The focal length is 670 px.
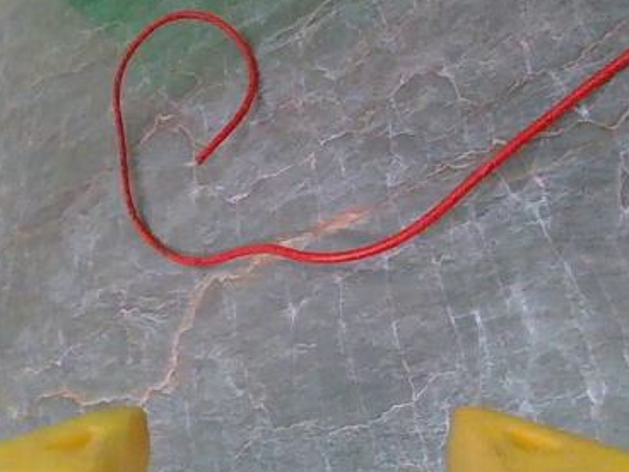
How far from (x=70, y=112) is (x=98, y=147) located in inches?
1.79

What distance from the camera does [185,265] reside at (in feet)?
0.896

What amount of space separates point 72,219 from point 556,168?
0.244 meters

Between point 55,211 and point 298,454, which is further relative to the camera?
point 55,211

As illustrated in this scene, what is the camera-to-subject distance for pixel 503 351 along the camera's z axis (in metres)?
0.182

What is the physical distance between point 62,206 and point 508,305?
25.0 centimetres

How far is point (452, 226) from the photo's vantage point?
0.659 ft

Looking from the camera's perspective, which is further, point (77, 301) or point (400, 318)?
point (77, 301)

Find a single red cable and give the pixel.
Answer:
[308, 252]

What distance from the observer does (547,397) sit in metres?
0.172

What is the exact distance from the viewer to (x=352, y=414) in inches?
8.14

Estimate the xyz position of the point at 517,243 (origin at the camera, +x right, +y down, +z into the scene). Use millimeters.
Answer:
(56, 2, 187)

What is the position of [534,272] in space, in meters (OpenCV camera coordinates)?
(0.059, 0.010, 0.182)

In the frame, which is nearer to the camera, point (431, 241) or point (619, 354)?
point (619, 354)

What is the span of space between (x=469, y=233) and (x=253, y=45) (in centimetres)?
13.6

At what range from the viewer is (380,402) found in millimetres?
202

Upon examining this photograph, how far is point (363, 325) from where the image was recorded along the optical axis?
0.696 feet

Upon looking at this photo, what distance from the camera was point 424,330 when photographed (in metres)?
0.198
